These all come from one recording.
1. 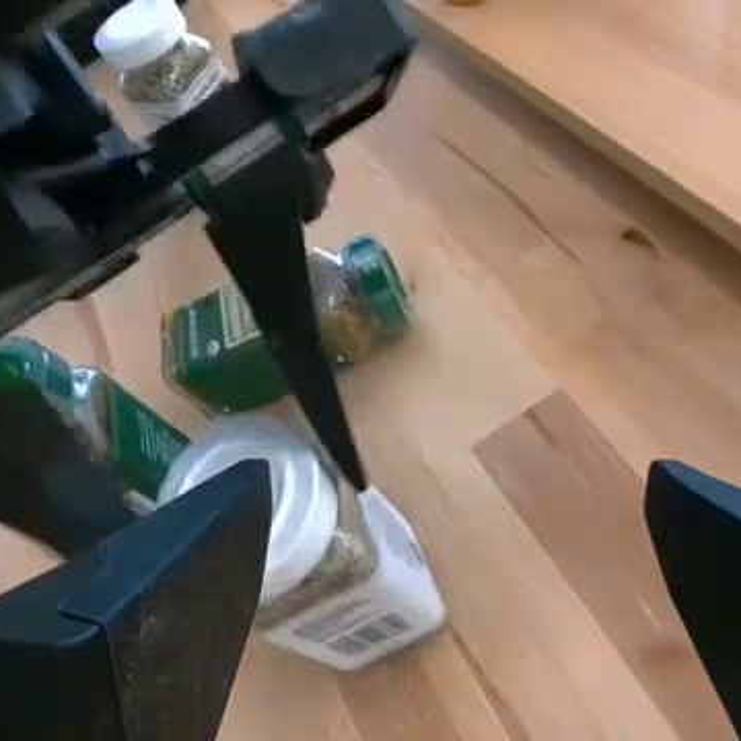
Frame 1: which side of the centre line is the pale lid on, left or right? Left.
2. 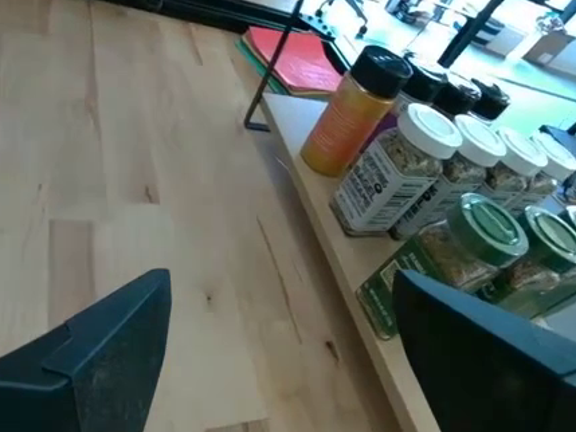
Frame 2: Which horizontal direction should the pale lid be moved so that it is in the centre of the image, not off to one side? Left.
